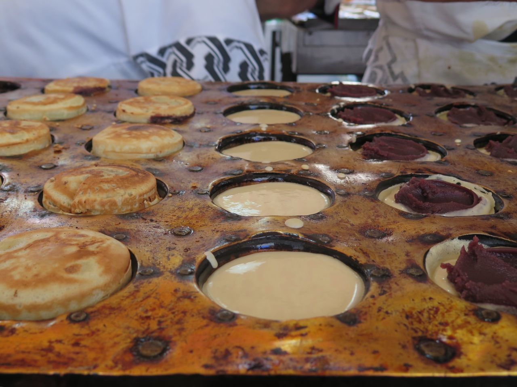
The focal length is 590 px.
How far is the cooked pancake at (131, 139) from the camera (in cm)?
47.3
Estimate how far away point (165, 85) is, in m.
0.638
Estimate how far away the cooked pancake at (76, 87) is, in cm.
63.3
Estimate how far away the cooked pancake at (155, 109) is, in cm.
55.1
